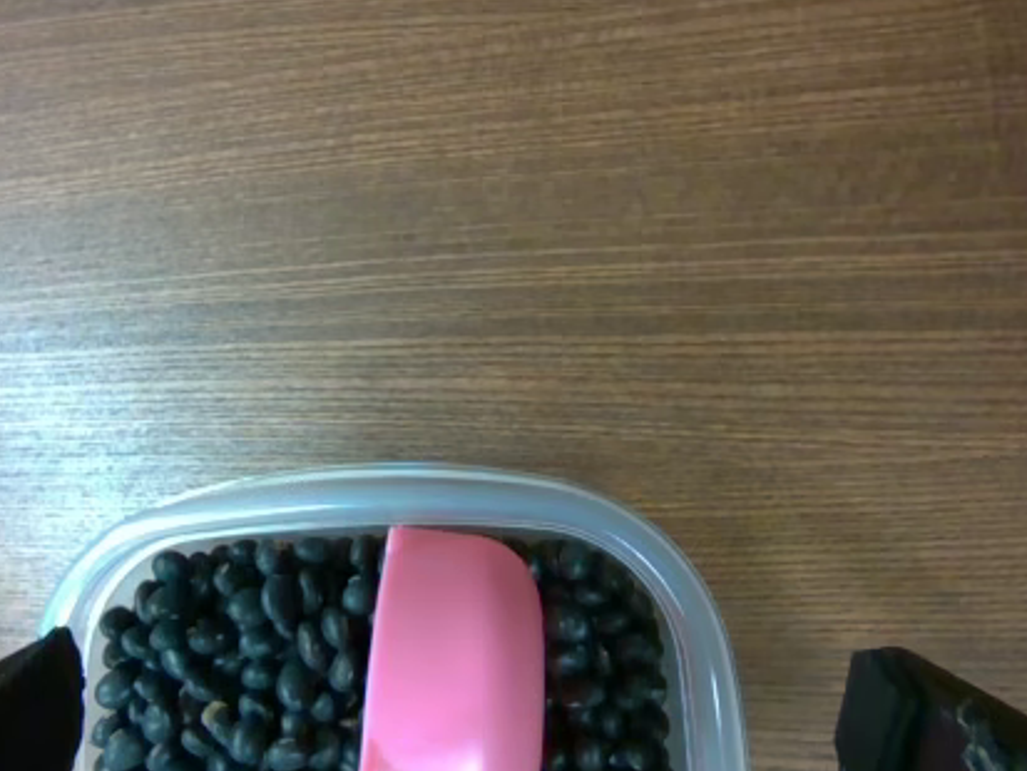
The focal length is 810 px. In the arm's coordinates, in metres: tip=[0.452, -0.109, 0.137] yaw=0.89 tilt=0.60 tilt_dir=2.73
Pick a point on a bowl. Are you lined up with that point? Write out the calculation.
Bowl: pixel (359, 498)
Going straight down, the gripper lands at: (538, 611)
Offset right in the picture ≈ -0.039 m
Offset up in the picture ≈ 0.023 m
Picture right, in the arm's axes = (cos(yaw), sin(yaw)) = (cos(0.89), sin(0.89)) = (0.629, 0.777)
Picture up, in the arm's axes = (-sin(yaw), cos(yaw)) = (-0.777, 0.629)
Move = offset right × picture right + offset up × picture up = -0.039 × (0.629, 0.777) + 0.023 × (-0.777, 0.629) = (-0.042, -0.016) m
Goal = tip + move = (0.452, -0.109) + (-0.042, -0.016) = (0.410, -0.125) m
Distance to move = √((-0.042)² + (-0.016)²) = 0.045 m
Lined up (within 0.02 m)? 0.045 ≥ 0.02, so no
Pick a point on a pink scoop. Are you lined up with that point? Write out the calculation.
Pink scoop: pixel (451, 727)
Going straight down, the gripper lands at: (538, 611)
Offset right in the picture ≈ -0.015 m
Offset up in the picture ≈ -0.020 m
Picture right, in the arm's axes = (cos(yaw), sin(yaw)) = (cos(0.89), sin(0.89)) = (0.629, 0.777)
Picture up, in the arm's axes = (-sin(yaw), cos(yaw)) = (-0.777, 0.629)
Move = offset right × picture right + offset up × picture up = -0.015 × (0.629, 0.777) + (-0.020) × (-0.777, 0.629) = (0.006, -0.024) m
Goal = tip + move = (0.452, -0.109) + (0.006, -0.024) = (0.458, -0.133) m
Distance to move = √(0.006² + (-0.024)²) = 0.025 m
Lined up (within 0.02 m)? 0.025 ≥ 0.02, so no
